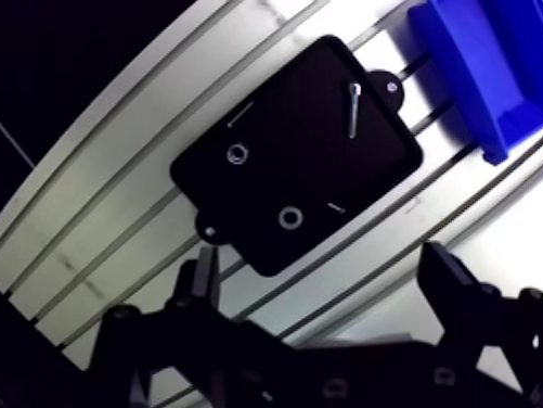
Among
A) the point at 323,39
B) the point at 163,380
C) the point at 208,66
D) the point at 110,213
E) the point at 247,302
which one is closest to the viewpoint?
the point at 323,39

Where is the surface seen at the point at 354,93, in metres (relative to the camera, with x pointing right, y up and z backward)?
(0.075, 0.097, -0.356)

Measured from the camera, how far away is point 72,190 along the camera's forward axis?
406mm

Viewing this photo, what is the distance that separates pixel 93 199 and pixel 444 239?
378 millimetres

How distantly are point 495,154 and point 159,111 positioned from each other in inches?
12.39

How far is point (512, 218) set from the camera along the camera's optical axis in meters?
0.396

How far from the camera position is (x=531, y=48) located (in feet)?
1.039

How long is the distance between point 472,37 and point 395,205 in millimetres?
188

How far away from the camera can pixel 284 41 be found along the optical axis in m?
0.356

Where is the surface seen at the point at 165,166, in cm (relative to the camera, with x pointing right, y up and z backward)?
(-10.3, 3.7, -39.6)

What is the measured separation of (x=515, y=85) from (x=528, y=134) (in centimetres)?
5.5

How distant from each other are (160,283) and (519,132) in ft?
1.330

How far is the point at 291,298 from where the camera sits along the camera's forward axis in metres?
0.441

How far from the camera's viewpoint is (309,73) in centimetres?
35.7

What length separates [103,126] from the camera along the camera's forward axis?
388 millimetres

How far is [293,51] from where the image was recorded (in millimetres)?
359

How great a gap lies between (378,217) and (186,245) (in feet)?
0.659

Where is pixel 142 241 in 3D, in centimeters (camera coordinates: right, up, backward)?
(-13.6, -3.9, -42.4)

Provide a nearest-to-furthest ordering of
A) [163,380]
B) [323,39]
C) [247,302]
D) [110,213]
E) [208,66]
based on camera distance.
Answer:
[323,39], [208,66], [110,213], [247,302], [163,380]

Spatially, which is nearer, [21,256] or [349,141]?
[349,141]

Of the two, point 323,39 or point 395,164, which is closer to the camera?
point 323,39

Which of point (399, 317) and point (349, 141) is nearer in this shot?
point (349, 141)

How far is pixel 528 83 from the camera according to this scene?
1.156ft
